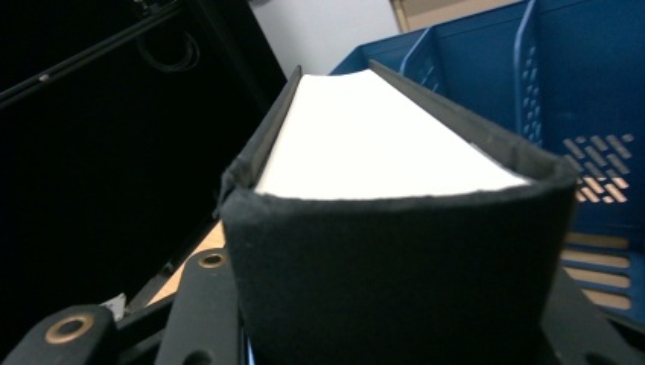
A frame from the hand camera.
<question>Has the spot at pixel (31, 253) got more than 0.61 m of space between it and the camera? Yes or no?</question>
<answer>Yes</answer>
